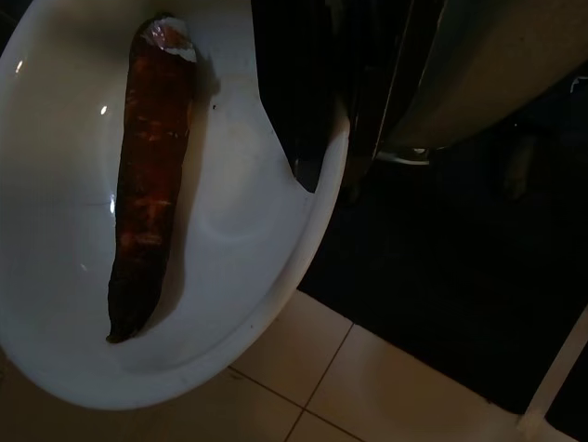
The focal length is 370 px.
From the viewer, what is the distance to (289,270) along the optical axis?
0.243ft

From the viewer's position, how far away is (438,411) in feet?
2.15

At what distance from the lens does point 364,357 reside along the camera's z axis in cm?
66.4

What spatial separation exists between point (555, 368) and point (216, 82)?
767 millimetres

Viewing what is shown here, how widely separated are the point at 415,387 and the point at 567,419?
0.27 meters

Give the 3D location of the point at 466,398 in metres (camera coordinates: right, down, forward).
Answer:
(0.310, 0.319, 0.652)

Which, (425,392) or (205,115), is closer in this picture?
(205,115)

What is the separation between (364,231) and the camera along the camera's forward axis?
2.161 ft

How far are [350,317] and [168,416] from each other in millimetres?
393

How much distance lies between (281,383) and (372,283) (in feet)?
0.82

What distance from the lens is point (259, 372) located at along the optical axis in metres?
0.68

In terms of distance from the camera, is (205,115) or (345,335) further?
(345,335)

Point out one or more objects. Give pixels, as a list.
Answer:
- white plate (230,277)

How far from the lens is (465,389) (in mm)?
652

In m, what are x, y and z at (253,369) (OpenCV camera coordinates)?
(-0.076, 0.276, 0.680)

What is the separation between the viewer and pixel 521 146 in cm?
62.8

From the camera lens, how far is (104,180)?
0.16 metres
